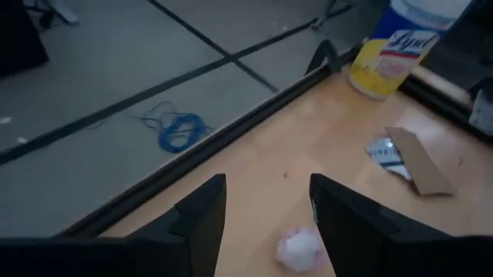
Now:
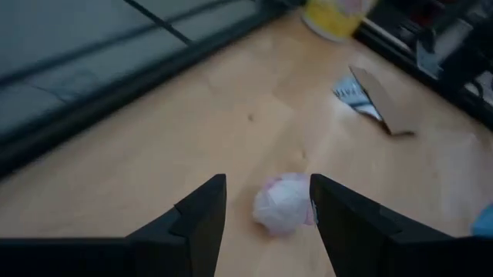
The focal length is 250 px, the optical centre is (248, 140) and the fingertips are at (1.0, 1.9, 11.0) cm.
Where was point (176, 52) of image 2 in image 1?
[236, 123]
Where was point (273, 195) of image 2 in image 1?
[289, 245]
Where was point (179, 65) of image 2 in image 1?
[236, 133]
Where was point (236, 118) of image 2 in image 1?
[272, 177]
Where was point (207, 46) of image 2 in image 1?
[259, 115]
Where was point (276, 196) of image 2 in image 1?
[291, 246]
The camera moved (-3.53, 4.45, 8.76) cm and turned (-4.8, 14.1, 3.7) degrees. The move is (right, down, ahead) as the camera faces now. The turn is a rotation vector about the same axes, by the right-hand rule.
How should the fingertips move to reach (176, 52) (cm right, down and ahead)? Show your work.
Same point in image 1: (236, 123)
Lens distortion: small
Without the rotation = (236, 123) rotated by (4.8, -14.1, -3.7) degrees = (170, 103)
Shift in y = 103 - 52 = 51 px
Pixels from centre = 103 - 140 = -37 px
Depth = (focal length × move down - pixels from centre × move ahead) / shift = (250 × 4.45 - (-37) × 8.76) / 51 = (1112.5 - (-324.12)) / 51 = 1436.62 / 51 = 28.2 cm
Right of the camera = (x - centre x) × depth / focal length = (176 - 248) × 28.2 / 250 = -8.1 cm
Down from the camera = (y - centre y) × depth / focal length = (52 - 140) × 28.2 / 250 = -9.9 cm
Offset = (right, down, depth) - fingertips = (-8.1, -9.9, 28.2) - (1.0, 1.9, 11.0) = (-9.1, -11.8, 17.2) cm
Would the fingertips close on that exact spot? no
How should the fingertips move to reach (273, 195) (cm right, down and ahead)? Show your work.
Same point in image 1: (289, 245)
Lens distortion: small
Without the rotation = (289, 245) rotated by (4.8, -14.1, -3.7) degrees = (233, 219)
Shift in x = 233 - 273 = -40 px
Pixels from centre = 233 - 248 = -15 px
Depth = (focal length × move right - pixels from centre × move ahead) / shift = (250 × (-3.53) - (-15) × 8.76) / (-40) = (-882.5 - (-131.4)) / (-40) = -751.1 / (-40) = 18.8 cm
Right of the camera = (x - centre x) × depth / focal length = (273 - 248) × 18.8 / 250 = 1.9 cm
Down from the camera = (y - centre y) × depth / focal length = (195 - 140) × 18.8 / 250 = 4.1 cm
Offset = (right, down, depth) - fingertips = (1.9, 4.1, 18.8) - (1.0, 1.9, 11.0) = (0.9, 2.2, 7.8) cm
Would the fingertips close on that exact spot? no
